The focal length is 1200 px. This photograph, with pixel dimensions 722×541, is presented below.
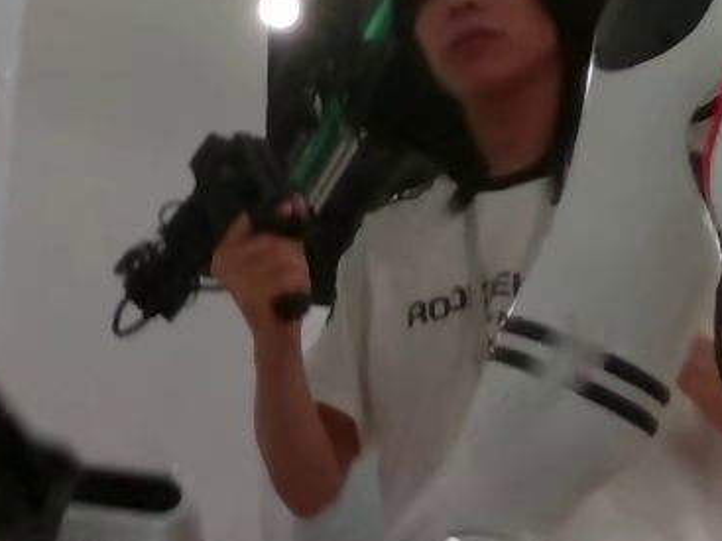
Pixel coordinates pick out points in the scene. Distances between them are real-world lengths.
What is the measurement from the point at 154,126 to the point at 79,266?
10.49 inches

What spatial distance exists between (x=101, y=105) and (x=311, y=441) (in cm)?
95.0

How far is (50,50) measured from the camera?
1882mm

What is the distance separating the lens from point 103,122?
73.36 inches

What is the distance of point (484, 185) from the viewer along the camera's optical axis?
1.16 metres

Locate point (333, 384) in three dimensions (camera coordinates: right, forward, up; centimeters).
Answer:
(-2.7, 119.2, -11.2)

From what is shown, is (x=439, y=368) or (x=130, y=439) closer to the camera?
(x=439, y=368)

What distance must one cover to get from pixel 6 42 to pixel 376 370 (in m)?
0.49

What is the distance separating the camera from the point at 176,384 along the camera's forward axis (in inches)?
68.83

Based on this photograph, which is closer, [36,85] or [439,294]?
[439,294]

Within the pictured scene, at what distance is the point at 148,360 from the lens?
1.75m

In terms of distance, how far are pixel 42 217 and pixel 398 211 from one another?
2.550 ft

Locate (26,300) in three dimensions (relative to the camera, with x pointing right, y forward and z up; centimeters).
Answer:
(-49.2, 173.7, -4.5)

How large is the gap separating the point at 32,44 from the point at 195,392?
628mm

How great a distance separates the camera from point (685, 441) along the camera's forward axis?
101.9 cm

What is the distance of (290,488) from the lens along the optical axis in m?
1.13

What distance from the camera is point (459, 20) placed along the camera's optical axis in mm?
1118

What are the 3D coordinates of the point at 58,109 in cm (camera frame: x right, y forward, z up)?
(-47.8, 185.2, 25.5)

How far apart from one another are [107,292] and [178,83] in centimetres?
37.8

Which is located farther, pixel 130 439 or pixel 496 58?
pixel 130 439

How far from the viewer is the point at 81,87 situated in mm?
1875
